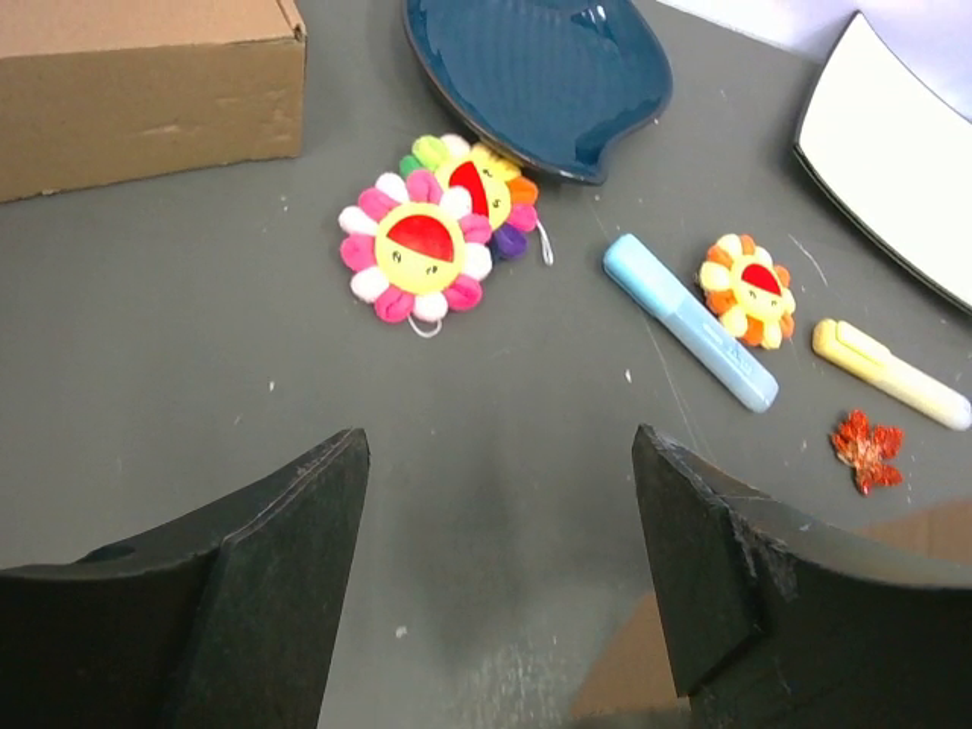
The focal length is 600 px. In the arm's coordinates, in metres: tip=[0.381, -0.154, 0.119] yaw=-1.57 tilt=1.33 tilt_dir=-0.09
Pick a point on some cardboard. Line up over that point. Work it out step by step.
Cardboard: at (123, 90)
Where the gripper would land: (403, 515)
Offset right in the image ≈ -0.123 m
Offset up in the image ≈ 0.129 m
Image right, in the arm's axes = (cos(yaw), sin(yaw)) = (cos(-1.57), sin(-1.57)) = (0.001, -1.000)
Image up, in the arm's axes = (-sin(yaw), cos(yaw)) = (1.000, 0.001)
Move = offset right * image right + offset up * image up = -0.123 * (0.001, -1.000) + 0.129 * (1.000, 0.001) = (0.129, 0.123) m
New position = tip + move = (0.381, -0.154) + (0.129, 0.123) = (0.510, -0.031) m
Distance to move = sqrt(0.129^2 + 0.123^2) = 0.178 m
Already lined up (within 0.02 m)? 0.178 >= 0.02, so no
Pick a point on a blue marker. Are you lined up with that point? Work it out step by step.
Blue marker: at (632, 266)
Where the gripper would land: (403, 515)
Offset right in the image ≈ 0.104 m
Offset up in the image ≈ 0.130 m
Image right, in the arm's axes = (cos(yaw), sin(yaw)) = (cos(-1.57), sin(-1.57)) = (0.001, -1.000)
Image up, in the arm's axes = (-sin(yaw), cos(yaw)) = (1.000, 0.001)
Move = offset right * image right + offset up * image up = 0.104 * (0.001, -1.000) + 0.130 * (1.000, 0.001) = (0.130, -0.104) m
New position = tip + move = (0.381, -0.154) + (0.130, -0.104) = (0.511, -0.258) m
Distance to move = sqrt(0.130^2 + (-0.104)^2) = 0.166 m
Lined up (within 0.02 m)? 0.166 >= 0.02, so no
